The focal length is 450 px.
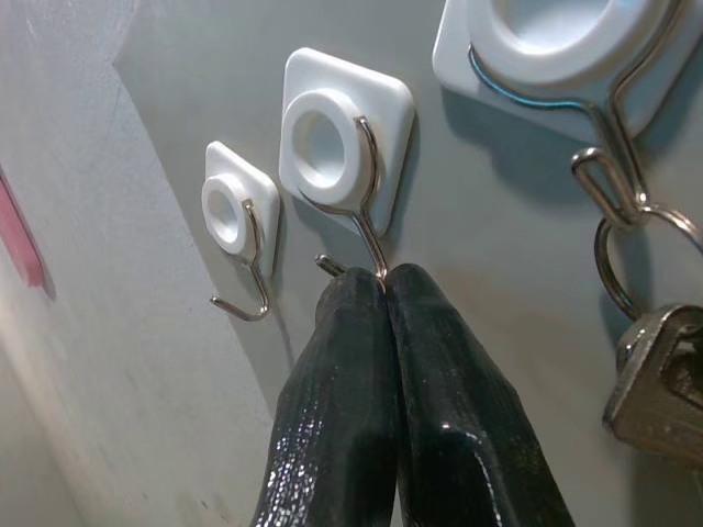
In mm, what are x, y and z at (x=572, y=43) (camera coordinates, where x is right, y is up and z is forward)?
(34, 33, 68)

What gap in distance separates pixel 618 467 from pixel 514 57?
3.16 inches

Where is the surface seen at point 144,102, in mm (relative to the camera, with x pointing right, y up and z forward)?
(-91, 68, 196)

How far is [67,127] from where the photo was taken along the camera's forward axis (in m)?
0.288

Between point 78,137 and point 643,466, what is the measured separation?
321mm

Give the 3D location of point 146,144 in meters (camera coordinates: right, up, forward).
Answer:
(-0.096, 0.054, 0.210)

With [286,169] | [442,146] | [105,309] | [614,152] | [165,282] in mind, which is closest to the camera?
[614,152]

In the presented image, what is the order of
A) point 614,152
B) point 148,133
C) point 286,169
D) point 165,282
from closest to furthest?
point 614,152
point 286,169
point 148,133
point 165,282

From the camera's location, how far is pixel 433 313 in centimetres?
7.9

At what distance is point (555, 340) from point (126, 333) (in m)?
0.351

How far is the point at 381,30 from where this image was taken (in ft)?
0.313

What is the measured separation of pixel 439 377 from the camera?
63 mm

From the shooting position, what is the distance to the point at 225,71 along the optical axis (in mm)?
143

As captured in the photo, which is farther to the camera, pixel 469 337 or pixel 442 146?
pixel 442 146

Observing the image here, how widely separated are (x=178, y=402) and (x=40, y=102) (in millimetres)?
232

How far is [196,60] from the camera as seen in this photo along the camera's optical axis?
15.4 centimetres

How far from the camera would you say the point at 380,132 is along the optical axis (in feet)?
0.342

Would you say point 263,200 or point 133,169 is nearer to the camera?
point 263,200

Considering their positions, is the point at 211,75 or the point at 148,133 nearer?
the point at 211,75

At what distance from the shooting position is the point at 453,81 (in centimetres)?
8.7

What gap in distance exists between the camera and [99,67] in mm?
221

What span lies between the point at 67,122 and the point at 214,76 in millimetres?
194

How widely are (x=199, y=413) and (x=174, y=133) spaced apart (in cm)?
18.8
